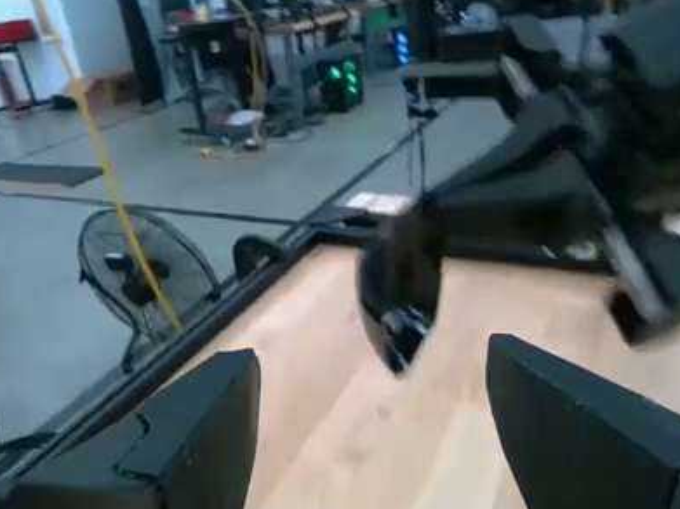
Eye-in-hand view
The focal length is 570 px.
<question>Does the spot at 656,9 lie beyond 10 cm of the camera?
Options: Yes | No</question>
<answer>Yes</answer>
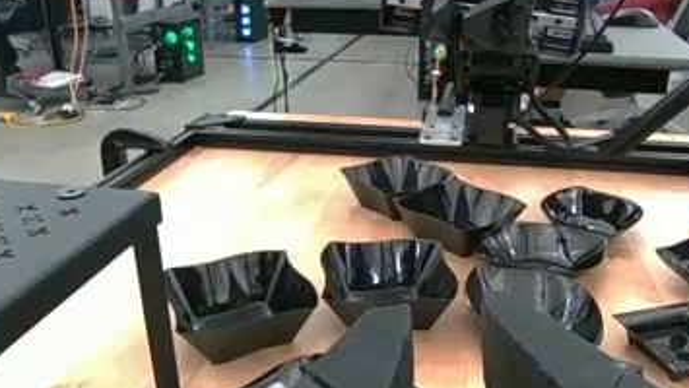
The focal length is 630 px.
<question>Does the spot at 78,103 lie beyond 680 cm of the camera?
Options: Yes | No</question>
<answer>No</answer>
